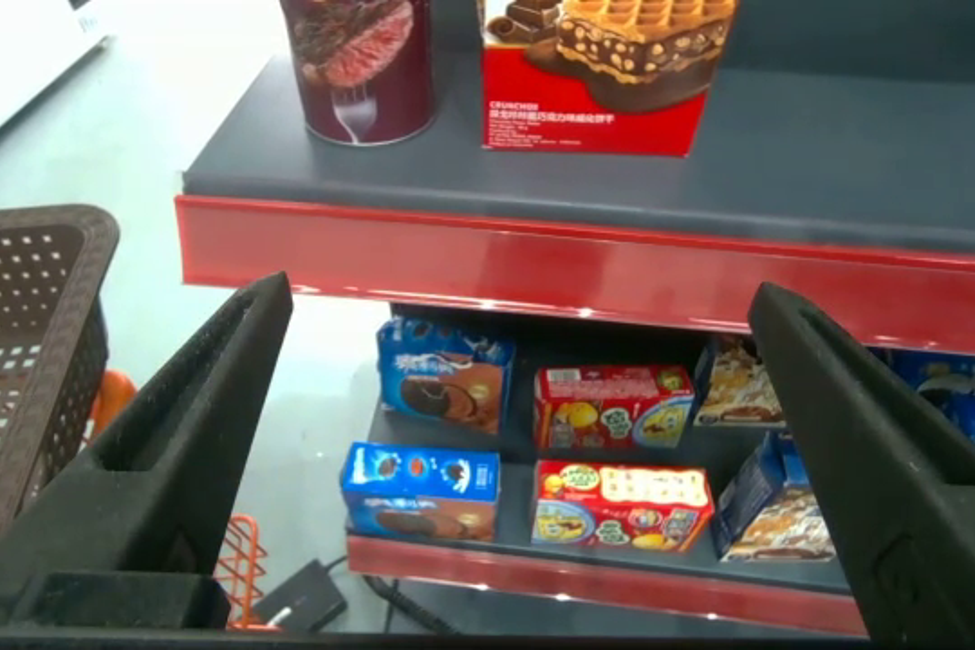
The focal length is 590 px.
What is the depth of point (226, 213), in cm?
25.6
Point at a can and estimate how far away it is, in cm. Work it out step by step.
Pixel: (358, 38)
Edge pixels: (296, 74), (430, 68)
Span in pixels = √((430 - 296)² + (74 - 68)²) = 134 px
Physical span ≈ 5.9 cm
Distance = focal length · physical span / span in pixels = 590 · 5.9 / 134 = 26.0 cm
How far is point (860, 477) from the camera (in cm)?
9.1
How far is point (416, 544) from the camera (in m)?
0.552
